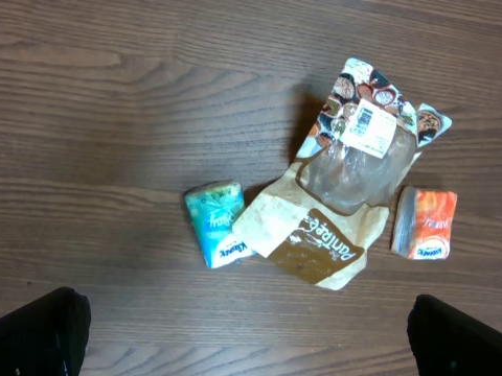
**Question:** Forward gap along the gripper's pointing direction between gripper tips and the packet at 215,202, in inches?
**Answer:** ~8.0 in.

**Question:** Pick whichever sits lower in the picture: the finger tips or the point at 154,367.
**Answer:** The point at 154,367.

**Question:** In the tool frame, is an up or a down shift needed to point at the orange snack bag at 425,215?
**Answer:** Down.

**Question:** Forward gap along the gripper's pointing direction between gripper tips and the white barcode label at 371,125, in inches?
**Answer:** ~8.5 in.

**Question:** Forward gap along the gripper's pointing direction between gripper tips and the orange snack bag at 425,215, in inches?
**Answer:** ~9.1 in.

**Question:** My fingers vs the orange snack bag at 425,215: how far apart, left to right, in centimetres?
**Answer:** Right 18.4 cm.

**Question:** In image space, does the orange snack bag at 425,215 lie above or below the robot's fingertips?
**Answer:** Above.

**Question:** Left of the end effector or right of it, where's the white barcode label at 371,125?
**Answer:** Right.

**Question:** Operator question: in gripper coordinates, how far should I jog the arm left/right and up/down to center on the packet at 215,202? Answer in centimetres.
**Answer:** Left 2.8 cm and down 7.4 cm.

